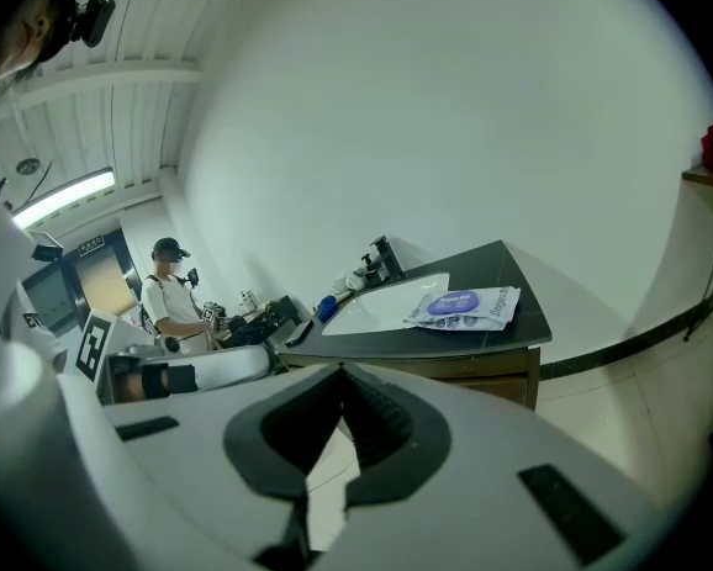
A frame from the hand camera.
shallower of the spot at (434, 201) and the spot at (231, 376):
spot at (231, 376)
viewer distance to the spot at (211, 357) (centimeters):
11.3
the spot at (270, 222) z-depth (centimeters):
99.1
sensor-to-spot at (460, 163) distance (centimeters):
47.6
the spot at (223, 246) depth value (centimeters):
142.7
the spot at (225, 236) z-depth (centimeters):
133.9
